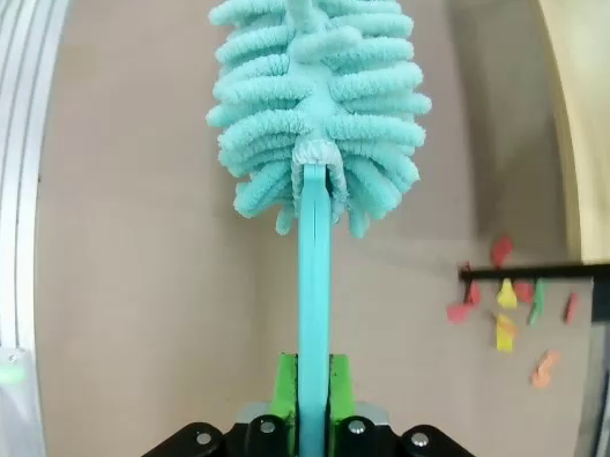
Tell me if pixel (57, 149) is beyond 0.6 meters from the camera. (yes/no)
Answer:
no
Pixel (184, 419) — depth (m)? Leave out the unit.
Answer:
0.324
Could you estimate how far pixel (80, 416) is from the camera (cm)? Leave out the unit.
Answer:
31.7
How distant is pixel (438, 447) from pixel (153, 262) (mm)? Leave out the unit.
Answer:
301
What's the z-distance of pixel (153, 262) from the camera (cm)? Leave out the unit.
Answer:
34.2
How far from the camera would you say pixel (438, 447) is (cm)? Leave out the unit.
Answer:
9.0
